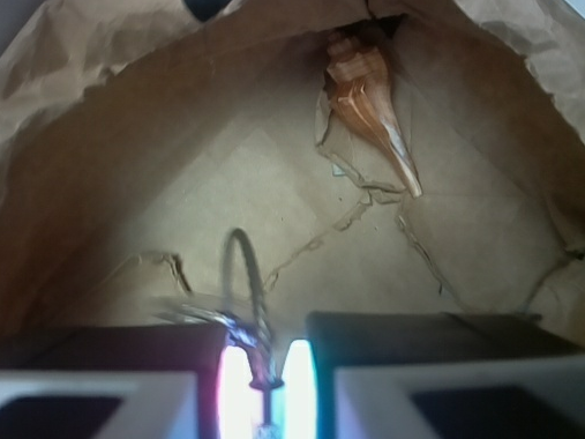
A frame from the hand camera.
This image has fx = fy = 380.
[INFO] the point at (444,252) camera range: 192 mm
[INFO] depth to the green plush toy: Green plush toy not found
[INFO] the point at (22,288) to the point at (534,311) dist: 238 mm
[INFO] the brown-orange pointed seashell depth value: 165 mm
